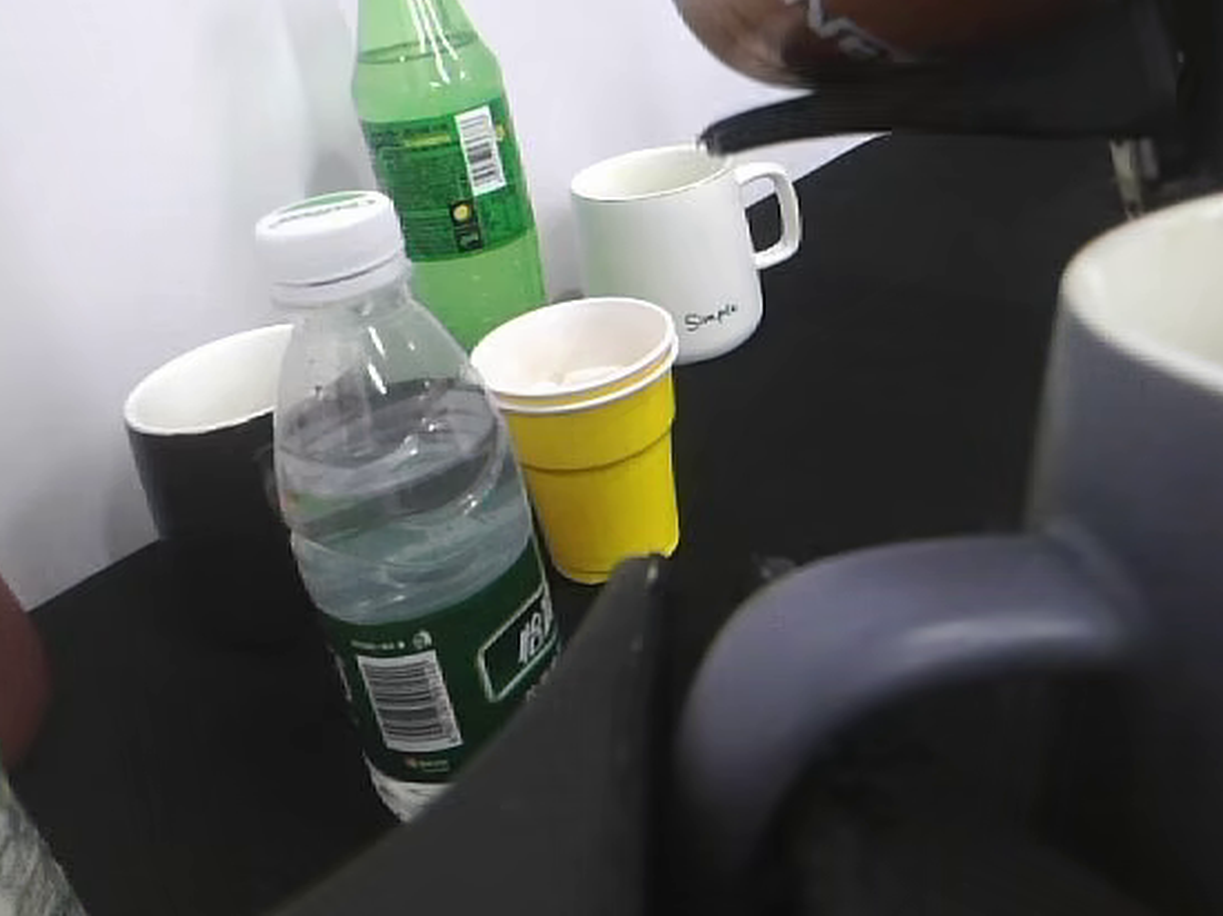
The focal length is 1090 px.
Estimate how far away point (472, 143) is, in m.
0.435
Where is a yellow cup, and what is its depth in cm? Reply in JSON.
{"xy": [594, 432], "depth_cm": 35.3}
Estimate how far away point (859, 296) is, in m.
0.560
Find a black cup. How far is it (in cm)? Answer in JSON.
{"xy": [201, 474], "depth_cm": 35.6}
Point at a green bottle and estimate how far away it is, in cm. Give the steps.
Pixel: (436, 103)
Edges: (360, 128), (504, 88)
Apparent size = √((504 − 360)² + (128 − 88)²) = 149 px
Physical size ≈ 5.9 cm
Depth = focal length × physical size ÷ apparent size = 1090 × 5.9 ÷ 149 = 43.2 cm
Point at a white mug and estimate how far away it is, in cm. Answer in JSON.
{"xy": [674, 250], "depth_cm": 51.2}
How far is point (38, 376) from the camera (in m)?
0.417
